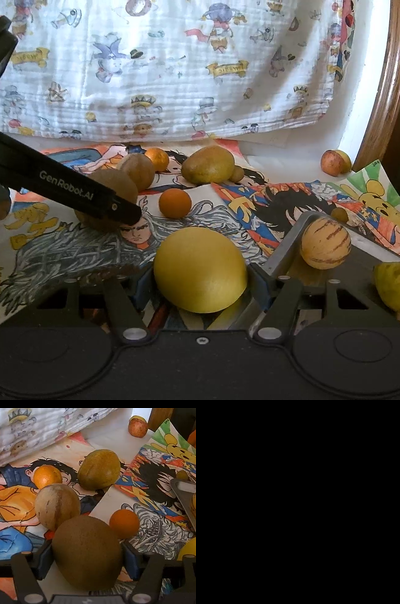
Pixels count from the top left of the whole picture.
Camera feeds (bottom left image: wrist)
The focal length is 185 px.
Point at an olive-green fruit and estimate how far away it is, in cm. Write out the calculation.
Pixel: (100, 470)
Edge pixels: (98, 449), (100, 489)
Span in the image = √((100 − 98)² + (489 − 449)²) = 40 px
Real span ≈ 5.6 cm
Distance = focal length × real span / span in the image = 185 × 5.6 / 40 = 25.9 cm
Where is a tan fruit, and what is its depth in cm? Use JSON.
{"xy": [57, 507], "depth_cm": 16.8}
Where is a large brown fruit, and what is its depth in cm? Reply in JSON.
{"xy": [87, 551], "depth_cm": 12.3}
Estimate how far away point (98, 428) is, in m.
0.454
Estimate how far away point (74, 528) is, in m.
0.134
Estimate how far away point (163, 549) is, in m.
0.196
